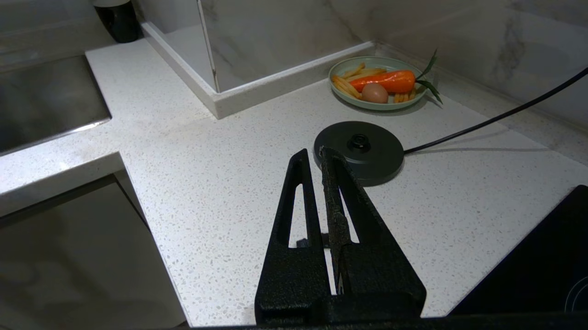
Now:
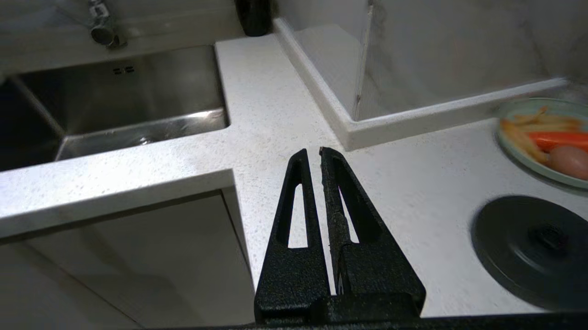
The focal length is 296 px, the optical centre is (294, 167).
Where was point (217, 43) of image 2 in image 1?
[87, 52]
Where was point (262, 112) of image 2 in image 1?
[141, 103]
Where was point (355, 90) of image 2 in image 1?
[210, 66]
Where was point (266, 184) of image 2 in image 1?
[151, 156]
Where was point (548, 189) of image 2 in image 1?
[365, 115]
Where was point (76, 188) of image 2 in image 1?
out of view
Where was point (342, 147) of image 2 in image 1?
[214, 117]
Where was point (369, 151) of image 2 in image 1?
[237, 116]
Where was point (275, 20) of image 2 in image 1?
[143, 24]
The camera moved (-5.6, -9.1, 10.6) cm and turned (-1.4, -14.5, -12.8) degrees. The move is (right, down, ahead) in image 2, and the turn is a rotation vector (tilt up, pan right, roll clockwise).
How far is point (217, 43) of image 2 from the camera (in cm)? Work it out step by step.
Same point in image 1: (87, 52)
Lens distortion: small
Without the rotation = (87, 52) rotated by (1.4, 14.5, 12.8) degrees = (208, 27)
Parallax in y = 27 - 43 = -16 px
Pixels from centre = 27 - 167 = -140 px
Depth = (focal length * move down - pixels from centre * move ahead) / parallax = (296 * (-9.1) - (-140) * 10.6) / (-16) = (-2693.6 - (-1484)) / (-16) = -1209.6 / (-16) = 75.6 cm
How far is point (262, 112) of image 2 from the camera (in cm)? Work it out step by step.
Same point in image 1: (141, 103)
Lens distortion: small
Without the rotation = (141, 103) rotated by (1.4, 14.5, 12.8) degrees = (242, 79)
Parallax in y = 79 - 112 = -33 px
Pixels from centre = 79 - 167 = -88 px
Depth = (focal length * move down - pixels from centre * move ahead) / parallax = (296 * (-9.1) - (-88) * 10.6) / (-33) = (-2693.6 - (-932.8)) / (-33) = -1760.8 / (-33) = 53.4 cm
